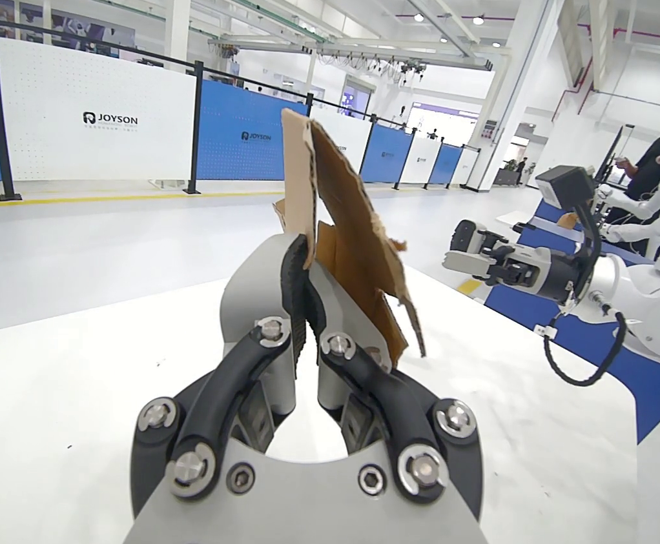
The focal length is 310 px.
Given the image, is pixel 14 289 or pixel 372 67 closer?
pixel 14 289

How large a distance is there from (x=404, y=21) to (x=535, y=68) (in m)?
2.789

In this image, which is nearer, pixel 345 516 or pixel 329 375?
pixel 345 516

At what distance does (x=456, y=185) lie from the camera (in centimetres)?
643.4

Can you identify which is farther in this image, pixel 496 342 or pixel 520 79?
pixel 520 79

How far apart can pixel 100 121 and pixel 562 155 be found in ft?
27.487

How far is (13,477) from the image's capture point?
0.199m

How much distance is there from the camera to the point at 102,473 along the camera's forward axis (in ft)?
0.739

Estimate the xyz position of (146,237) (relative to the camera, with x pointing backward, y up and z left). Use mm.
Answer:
(-1858, 220, 1166)

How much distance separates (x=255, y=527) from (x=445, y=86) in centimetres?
774.9

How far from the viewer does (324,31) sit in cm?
604.6

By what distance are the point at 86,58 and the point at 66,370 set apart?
260.7cm

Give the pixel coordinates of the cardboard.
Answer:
(349, 239)

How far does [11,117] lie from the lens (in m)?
1.663

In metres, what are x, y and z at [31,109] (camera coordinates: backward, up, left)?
(-1.728, 1.060, 1.935)

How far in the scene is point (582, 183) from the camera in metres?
0.301

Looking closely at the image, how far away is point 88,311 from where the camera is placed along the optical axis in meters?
0.373

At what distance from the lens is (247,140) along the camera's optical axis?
10.348 feet
